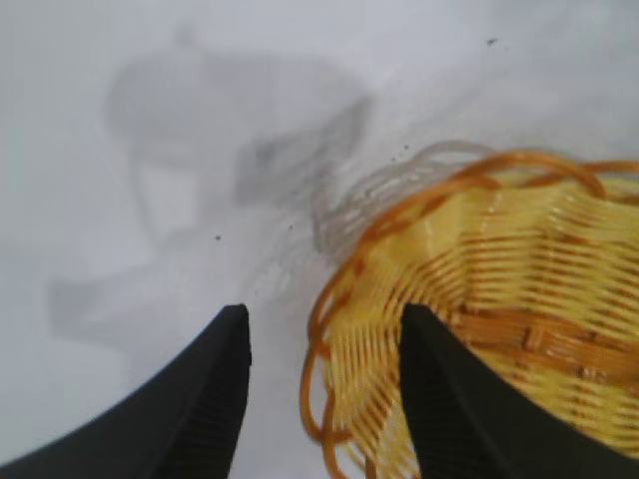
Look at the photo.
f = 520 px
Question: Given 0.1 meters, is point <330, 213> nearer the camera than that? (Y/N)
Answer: N

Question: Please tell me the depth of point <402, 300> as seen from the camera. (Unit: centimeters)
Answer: 17 centimeters

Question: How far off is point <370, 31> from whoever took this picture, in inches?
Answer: 7 inches

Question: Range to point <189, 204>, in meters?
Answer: 0.19 meters

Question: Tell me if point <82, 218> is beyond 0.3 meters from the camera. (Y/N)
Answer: N

